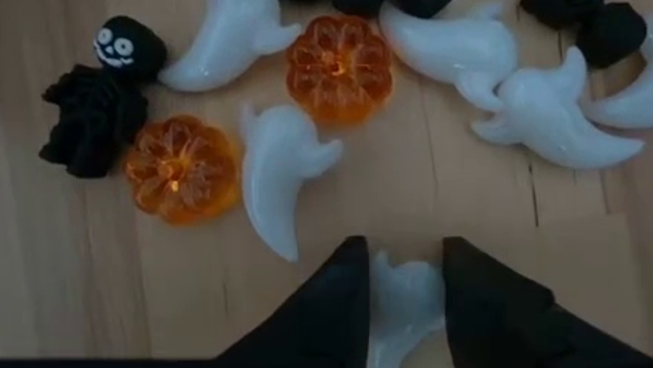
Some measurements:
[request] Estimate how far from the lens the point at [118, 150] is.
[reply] About 11.2 cm
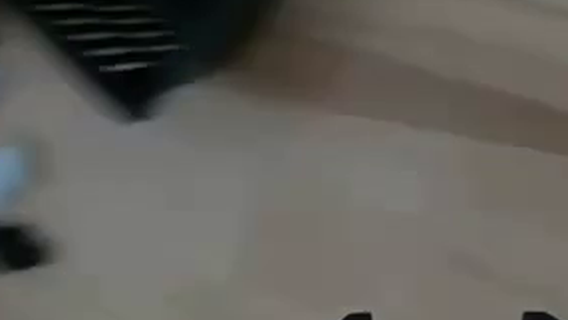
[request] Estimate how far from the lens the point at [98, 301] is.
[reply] About 26.5 cm
